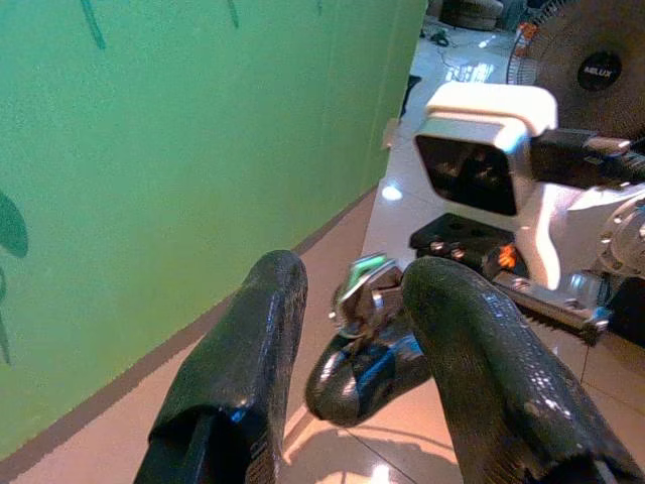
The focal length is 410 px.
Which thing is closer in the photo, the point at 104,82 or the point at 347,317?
the point at 347,317

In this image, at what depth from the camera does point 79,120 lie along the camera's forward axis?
214 mm

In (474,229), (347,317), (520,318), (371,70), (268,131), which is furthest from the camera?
(371,70)

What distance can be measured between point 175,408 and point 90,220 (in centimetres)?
22.3

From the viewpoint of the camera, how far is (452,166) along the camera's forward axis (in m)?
0.161

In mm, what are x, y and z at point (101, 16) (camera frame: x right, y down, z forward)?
(-111, -117, 202)

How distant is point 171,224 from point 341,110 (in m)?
0.231

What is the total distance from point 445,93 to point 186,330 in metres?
0.317

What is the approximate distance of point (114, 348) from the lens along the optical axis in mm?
309

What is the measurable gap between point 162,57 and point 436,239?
0.624 ft

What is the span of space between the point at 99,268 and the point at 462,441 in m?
0.257

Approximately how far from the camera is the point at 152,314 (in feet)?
1.077

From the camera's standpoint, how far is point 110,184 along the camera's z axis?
0.806 feet

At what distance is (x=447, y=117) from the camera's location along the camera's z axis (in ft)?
0.513

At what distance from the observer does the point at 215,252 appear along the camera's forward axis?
362mm

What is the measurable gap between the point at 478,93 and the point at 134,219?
0.222m

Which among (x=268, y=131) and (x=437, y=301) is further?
(x=268, y=131)

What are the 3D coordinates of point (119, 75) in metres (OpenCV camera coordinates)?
(-0.112, -0.096, 0.222)

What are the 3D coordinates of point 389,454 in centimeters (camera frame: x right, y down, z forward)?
(15.1, 46.3, 93.5)

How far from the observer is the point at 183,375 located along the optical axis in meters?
0.065

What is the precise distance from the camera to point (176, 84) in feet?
0.833

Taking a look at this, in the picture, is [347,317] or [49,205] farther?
[49,205]

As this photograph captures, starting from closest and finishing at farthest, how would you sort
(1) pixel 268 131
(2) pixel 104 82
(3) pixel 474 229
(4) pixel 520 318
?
(4) pixel 520 318 < (3) pixel 474 229 < (2) pixel 104 82 < (1) pixel 268 131
